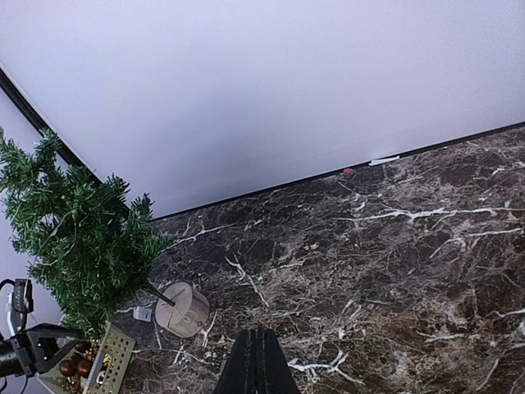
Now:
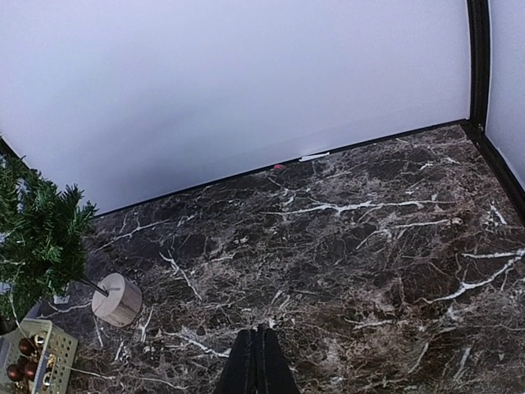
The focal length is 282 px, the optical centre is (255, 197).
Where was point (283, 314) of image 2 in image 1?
[353, 325]
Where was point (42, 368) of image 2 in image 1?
[97, 367]
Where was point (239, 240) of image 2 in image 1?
[310, 247]
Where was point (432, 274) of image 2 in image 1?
[506, 286]
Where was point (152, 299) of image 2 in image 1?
[217, 304]
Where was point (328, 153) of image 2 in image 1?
[398, 156]
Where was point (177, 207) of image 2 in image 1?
[244, 211]
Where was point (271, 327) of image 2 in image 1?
[341, 337]
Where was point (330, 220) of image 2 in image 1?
[403, 227]
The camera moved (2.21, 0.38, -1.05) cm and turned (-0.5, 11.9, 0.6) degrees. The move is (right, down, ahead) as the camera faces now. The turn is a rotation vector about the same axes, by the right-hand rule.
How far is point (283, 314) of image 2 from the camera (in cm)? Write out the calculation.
Match in image 1: (353, 325)
Lens distortion: too large to triangulate
Depth ≈ 36.2 cm
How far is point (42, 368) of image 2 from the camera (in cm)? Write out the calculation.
Match in image 1: (97, 367)
Lens distortion: too large to triangulate
Depth ≈ 34.6 cm
